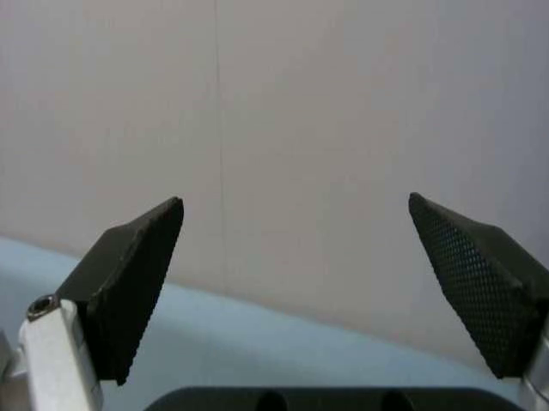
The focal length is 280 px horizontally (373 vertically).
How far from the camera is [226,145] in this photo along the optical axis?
608 mm

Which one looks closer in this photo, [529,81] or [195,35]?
[529,81]

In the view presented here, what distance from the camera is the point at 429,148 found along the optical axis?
1.588 ft

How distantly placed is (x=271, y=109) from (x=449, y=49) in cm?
31.3

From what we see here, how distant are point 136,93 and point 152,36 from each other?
4.26 inches

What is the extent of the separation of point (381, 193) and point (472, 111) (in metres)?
0.172

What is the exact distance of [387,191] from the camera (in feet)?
1.704

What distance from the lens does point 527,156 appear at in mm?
440

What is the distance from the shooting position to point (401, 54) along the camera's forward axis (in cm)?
47.5

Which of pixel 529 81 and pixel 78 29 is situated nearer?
pixel 529 81

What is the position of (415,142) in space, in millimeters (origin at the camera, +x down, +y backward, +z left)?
(-83, -489, -247)

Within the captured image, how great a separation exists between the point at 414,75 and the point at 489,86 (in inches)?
4.35

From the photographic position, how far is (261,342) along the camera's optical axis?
0.627 meters

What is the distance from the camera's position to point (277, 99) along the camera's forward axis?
1.826 ft

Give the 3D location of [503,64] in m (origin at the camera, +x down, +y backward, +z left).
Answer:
(-0.164, -0.432, -0.356)

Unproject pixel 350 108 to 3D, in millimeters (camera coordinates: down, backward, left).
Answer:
(-134, -516, -140)

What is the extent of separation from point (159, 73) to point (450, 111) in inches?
23.12

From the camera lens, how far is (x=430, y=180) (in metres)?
0.494

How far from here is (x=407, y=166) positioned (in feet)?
1.640

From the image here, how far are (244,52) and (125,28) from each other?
300mm
